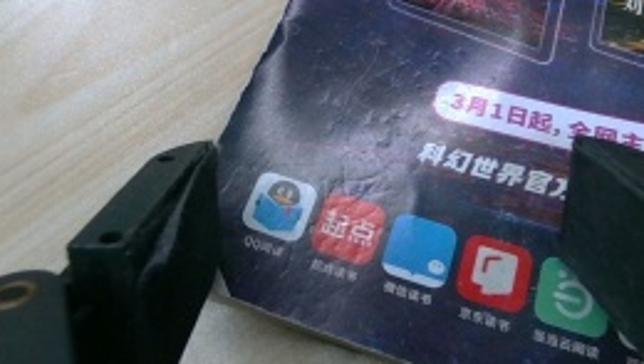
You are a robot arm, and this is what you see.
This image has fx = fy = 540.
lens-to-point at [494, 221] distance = 9.4 centimetres
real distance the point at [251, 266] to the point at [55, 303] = 3.9 centimetres
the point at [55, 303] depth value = 6.3 centimetres
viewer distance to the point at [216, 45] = 14.3 centimetres
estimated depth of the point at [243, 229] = 10.1 centimetres
